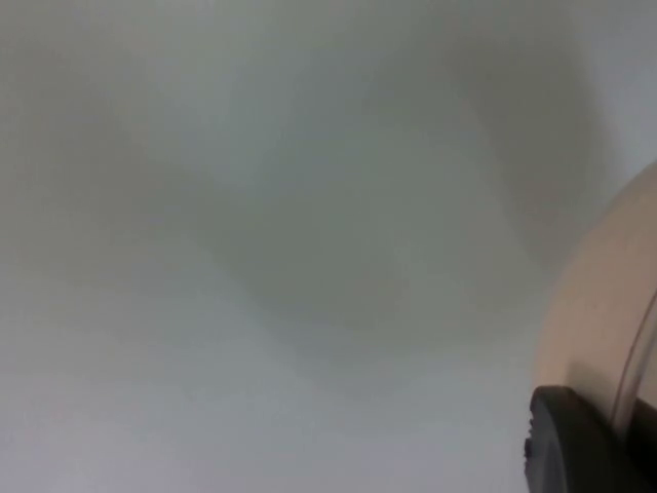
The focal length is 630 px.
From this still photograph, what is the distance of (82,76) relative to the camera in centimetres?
21.8

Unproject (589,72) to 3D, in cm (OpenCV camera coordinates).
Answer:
(9.8, -7.1, 24.3)

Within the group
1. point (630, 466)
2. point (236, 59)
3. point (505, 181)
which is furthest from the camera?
point (505, 181)

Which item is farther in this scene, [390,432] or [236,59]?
[390,432]

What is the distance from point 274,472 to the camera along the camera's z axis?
0.823 ft

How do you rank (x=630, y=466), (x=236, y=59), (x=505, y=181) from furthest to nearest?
(x=505, y=181) → (x=236, y=59) → (x=630, y=466)

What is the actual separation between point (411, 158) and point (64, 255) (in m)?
0.13

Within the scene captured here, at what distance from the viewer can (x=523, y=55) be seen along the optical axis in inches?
9.39

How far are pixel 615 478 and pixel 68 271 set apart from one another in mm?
188

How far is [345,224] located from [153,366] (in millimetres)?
90

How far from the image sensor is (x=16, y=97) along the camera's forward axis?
216 millimetres

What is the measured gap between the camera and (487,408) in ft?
0.85

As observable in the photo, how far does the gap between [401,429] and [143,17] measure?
0.18m

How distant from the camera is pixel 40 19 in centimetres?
21.3

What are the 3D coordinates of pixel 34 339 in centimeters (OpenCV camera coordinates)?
(-10.8, 2.9, 22.9)

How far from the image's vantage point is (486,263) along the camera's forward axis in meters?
0.25

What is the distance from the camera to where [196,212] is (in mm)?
231

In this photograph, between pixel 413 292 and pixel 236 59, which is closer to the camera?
pixel 236 59

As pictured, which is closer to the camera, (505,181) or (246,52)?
(246,52)

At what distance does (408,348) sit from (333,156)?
82mm

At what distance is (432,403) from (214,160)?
0.13 metres

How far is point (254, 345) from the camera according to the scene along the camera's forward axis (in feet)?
0.79

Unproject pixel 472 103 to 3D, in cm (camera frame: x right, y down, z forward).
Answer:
(5.3, -5.8, 23.8)
